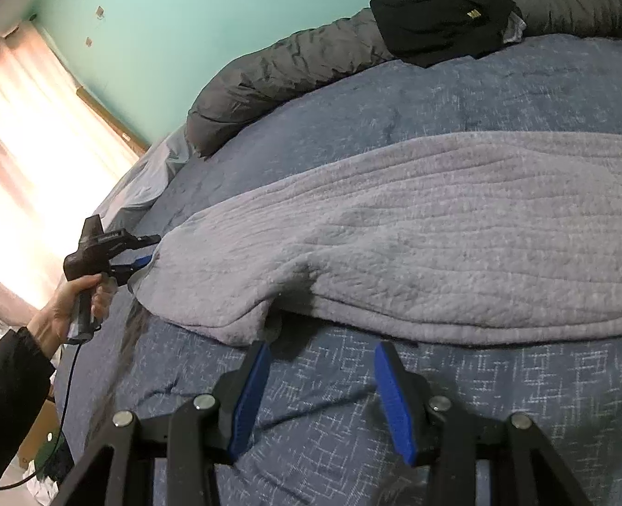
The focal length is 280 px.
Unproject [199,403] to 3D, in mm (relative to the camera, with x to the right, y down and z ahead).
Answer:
(-36, 46, 74)

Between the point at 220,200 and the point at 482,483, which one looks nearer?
the point at 482,483

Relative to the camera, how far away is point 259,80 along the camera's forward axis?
754mm

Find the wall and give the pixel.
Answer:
(207, 19)

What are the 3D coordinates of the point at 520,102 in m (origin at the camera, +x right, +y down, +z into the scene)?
(0.264, -0.200, 0.249)

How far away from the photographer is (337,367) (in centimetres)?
18.9

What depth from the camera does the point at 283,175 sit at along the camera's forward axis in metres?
0.438

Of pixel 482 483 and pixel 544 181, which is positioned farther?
pixel 544 181

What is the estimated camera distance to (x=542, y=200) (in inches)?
5.72

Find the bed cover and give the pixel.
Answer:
[553, 382]

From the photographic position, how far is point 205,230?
16.00 inches

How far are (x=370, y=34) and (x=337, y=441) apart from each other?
83.8 centimetres

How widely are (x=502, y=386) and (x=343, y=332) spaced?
12.1 centimetres

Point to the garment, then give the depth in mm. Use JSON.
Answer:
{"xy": [461, 236], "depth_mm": 171}

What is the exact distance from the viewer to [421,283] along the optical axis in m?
0.165

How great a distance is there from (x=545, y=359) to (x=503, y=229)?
87mm

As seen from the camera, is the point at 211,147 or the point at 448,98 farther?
the point at 211,147

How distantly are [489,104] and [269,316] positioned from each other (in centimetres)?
37.1

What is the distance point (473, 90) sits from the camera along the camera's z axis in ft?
1.062

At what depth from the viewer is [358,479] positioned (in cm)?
12.9
